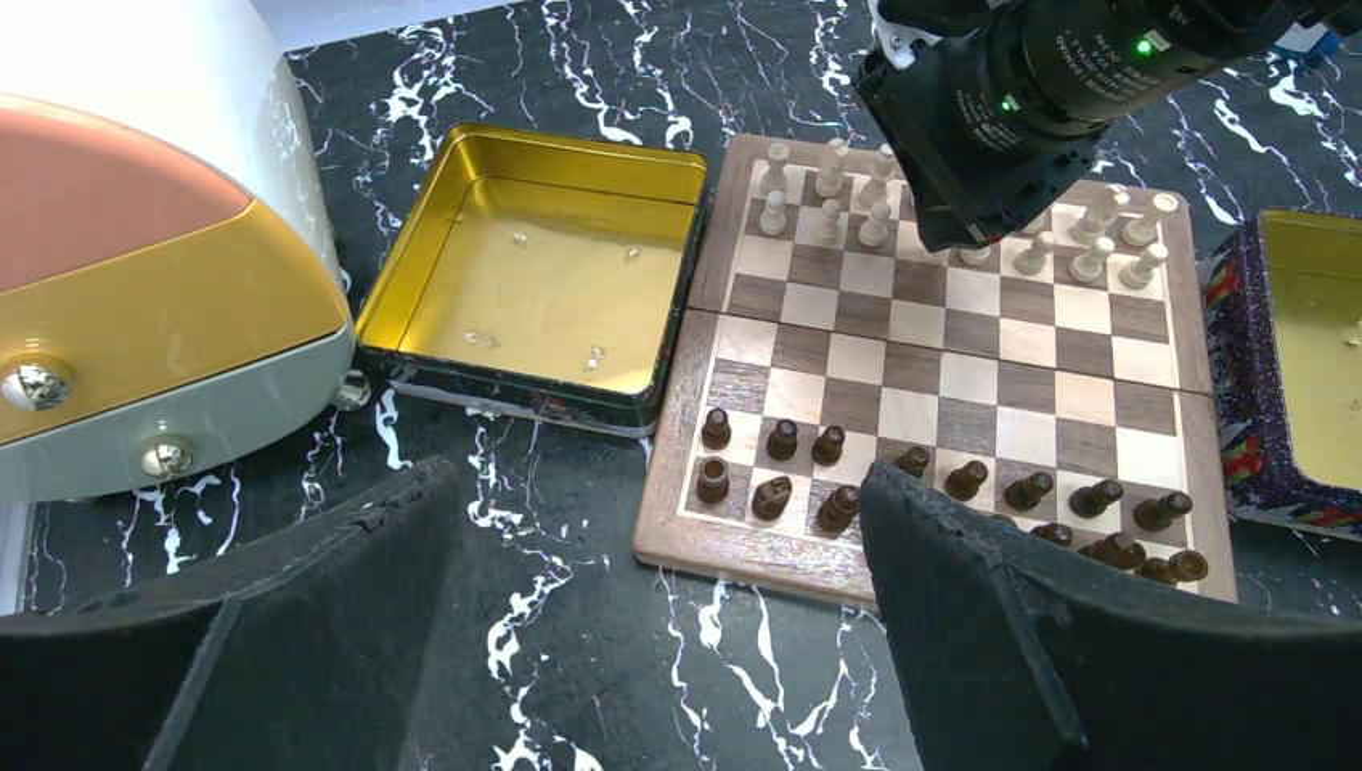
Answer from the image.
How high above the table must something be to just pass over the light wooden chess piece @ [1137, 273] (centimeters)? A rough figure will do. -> Measured up from the table, the highest point of the light wooden chess piece @ [1137, 273] is at 5 cm.
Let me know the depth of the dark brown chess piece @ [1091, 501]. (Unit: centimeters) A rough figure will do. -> The picture puts the dark brown chess piece @ [1091, 501] at a depth of 34 cm.
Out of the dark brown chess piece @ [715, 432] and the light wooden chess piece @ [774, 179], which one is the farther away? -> Between the dark brown chess piece @ [715, 432] and the light wooden chess piece @ [774, 179], the object deeper in the scene is the light wooden chess piece.
